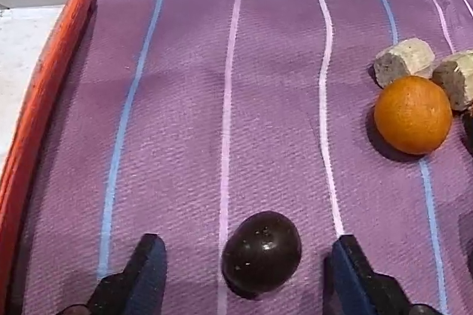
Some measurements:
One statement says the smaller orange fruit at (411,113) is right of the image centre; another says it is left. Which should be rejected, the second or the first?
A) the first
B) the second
B)
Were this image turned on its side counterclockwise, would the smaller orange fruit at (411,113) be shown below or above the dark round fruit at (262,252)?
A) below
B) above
B)
